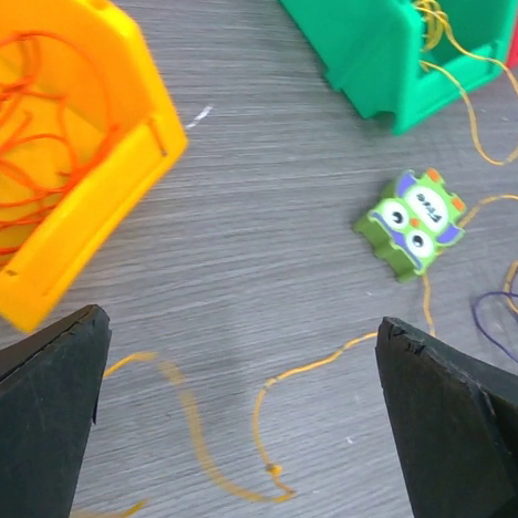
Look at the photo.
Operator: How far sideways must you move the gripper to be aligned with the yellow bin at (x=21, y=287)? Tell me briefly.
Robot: Roughly 0.09 metres left for the yellow bin at (x=21, y=287).
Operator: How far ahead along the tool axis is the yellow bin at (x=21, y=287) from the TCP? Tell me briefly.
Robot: Something like 0.03 metres.
